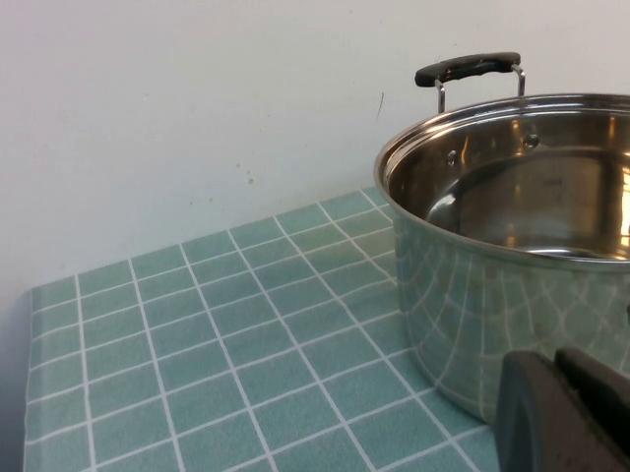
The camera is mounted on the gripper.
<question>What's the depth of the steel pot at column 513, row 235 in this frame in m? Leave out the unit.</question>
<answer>0.462</answer>
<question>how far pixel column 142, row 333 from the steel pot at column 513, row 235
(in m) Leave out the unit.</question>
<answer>0.297</answer>
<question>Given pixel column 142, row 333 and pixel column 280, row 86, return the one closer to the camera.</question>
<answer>pixel column 142, row 333</answer>
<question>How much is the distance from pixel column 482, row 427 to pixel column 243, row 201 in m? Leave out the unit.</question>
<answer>0.325</answer>
